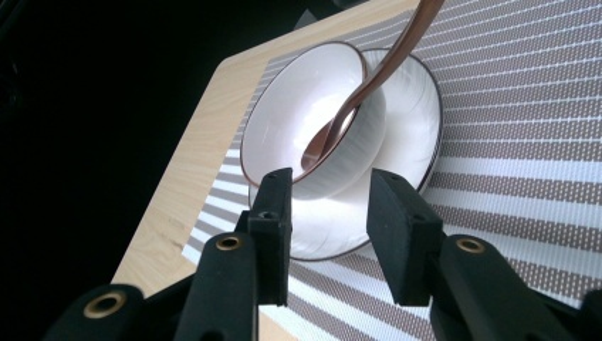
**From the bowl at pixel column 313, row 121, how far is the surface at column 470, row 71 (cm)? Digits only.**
12.1

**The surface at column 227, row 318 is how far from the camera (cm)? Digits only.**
5.0

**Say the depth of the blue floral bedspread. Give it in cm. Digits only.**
blue floral bedspread not visible

